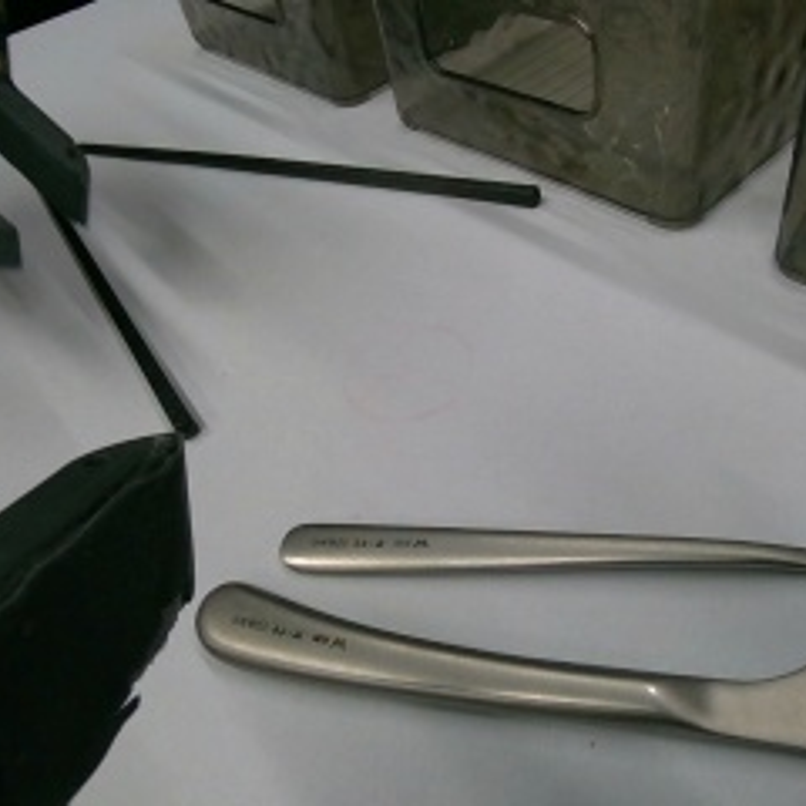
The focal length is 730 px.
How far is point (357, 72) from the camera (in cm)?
33.2
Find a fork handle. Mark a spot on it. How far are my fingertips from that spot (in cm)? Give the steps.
Where the fingertips would meet: at (520, 445), depth ≈ 11.2 cm
Fork handle: at (324, 545), depth ≈ 17.9 cm
Ahead = object depth − fingertip depth = 17.9 − 11.2 = 6.7 cm
Right of the fingertips ≈ -4.3 cm
Down from the fingertips ≈ 2.8 cm
Total distance = √(ahead² + right² + down²) = √(6.7² + (-4.3)² + 2.8²) = 8.4 cm
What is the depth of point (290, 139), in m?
0.328
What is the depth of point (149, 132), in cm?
35.8
